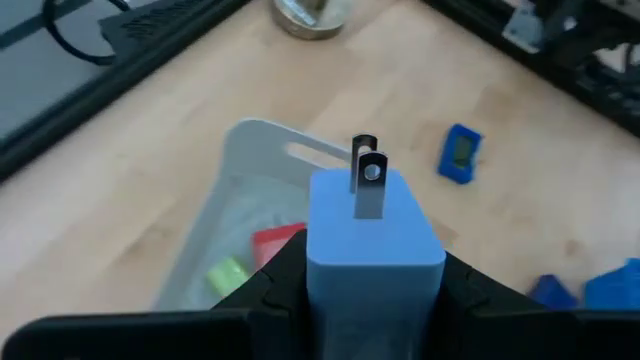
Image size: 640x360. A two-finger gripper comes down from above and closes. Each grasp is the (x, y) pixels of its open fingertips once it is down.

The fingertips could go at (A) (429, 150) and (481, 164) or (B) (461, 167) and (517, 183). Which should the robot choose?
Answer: A

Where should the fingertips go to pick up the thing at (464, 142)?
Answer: [[433, 144], [479, 166]]

